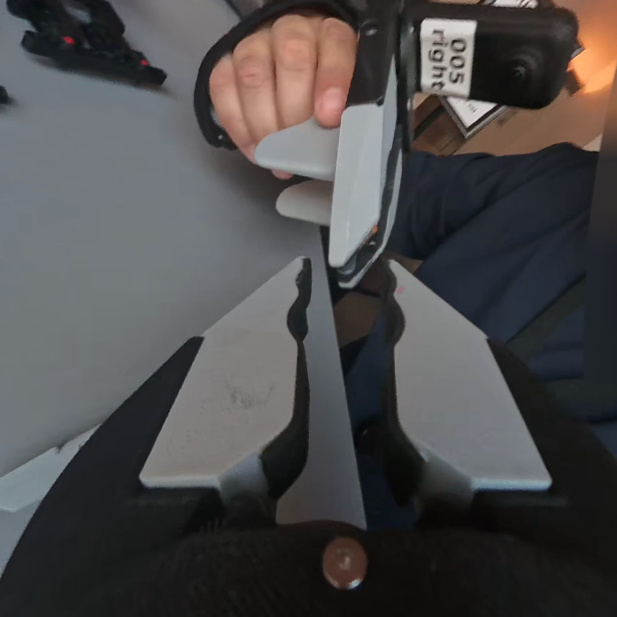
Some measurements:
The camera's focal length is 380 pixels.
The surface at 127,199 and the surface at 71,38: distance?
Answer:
The actual distance between the surface at 127,199 and the surface at 71,38 is close to 4 inches.
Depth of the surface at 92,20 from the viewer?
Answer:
The distance between the lens and the surface at 92,20 is 10 inches.
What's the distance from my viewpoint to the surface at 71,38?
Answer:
The distance between the lens and the surface at 71,38 is 9 inches.
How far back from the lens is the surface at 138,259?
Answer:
The image puts the surface at 138,259 at a depth of 8 inches.
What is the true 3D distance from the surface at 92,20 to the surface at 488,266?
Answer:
The distance of the surface at 92,20 from the surface at 488,266 is about 13 inches.
